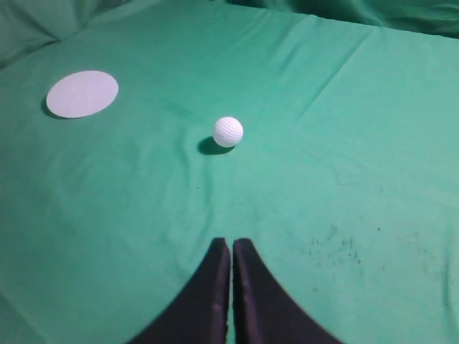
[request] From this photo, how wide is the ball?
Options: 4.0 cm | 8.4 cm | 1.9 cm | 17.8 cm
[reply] 4.0 cm
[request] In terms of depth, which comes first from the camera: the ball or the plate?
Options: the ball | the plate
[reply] the ball
